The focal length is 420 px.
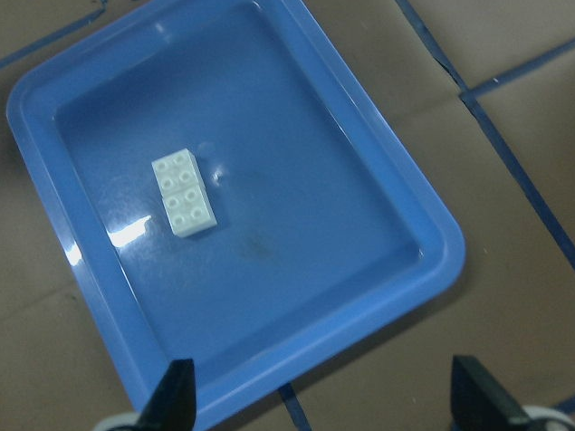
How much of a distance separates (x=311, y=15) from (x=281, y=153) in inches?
4.72

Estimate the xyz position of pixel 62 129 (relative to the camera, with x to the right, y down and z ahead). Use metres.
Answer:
(-0.213, -0.082, 0.400)

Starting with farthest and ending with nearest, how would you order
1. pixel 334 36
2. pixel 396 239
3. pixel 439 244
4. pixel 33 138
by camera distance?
1. pixel 33 138
2. pixel 334 36
3. pixel 396 239
4. pixel 439 244

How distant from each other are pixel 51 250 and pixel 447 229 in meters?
0.35

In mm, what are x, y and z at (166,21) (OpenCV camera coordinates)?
(-114, -183, 394)

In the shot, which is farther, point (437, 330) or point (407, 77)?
point (407, 77)

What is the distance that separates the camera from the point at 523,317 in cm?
32.7

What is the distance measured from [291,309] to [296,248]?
51 millimetres

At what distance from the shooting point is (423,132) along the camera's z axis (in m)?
0.35

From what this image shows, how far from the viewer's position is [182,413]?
129 millimetres

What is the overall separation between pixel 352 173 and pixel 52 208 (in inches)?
10.26

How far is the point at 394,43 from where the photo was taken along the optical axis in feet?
1.19

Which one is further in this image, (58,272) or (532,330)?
(58,272)

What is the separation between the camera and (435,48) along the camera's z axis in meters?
0.35

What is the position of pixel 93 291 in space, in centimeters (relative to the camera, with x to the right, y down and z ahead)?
(-15.9, 6.2, 34.6)

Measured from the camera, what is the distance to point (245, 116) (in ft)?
1.23

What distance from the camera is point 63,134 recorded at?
399 mm

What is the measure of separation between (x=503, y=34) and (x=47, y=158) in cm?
41.9

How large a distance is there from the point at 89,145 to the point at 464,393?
0.38 m

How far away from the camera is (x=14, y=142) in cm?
40.7

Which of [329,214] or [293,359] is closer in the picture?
[293,359]

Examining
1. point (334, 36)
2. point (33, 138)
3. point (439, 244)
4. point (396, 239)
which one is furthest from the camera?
point (33, 138)

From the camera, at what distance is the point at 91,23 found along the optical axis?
16.04 inches
